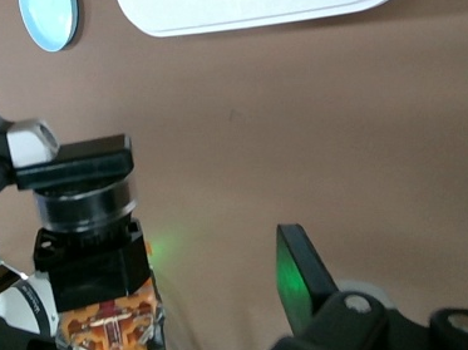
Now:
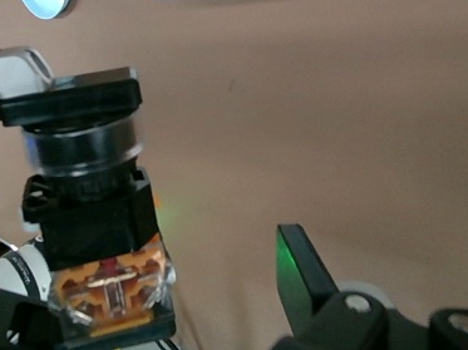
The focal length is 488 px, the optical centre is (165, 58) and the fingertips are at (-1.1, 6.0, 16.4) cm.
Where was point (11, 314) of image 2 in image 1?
out of view
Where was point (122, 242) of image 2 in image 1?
[119, 287]
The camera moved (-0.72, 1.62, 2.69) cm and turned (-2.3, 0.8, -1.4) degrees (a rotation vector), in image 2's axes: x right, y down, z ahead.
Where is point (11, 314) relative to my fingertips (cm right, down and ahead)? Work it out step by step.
Match in image 1: out of view, so can't triangulate
Depth by eye ≈ 16.1 cm
Right of the camera ≈ -5.1 cm
Down from the camera ≈ 8.6 cm
From the fingertips = (right, down, depth) - fingertips = (-5.1, 8.6, 16.1) - (-1.1, 6.0, 16.4) = (-4.0, 2.6, -0.3) cm
If I closed now, would that point be between the fingertips? no
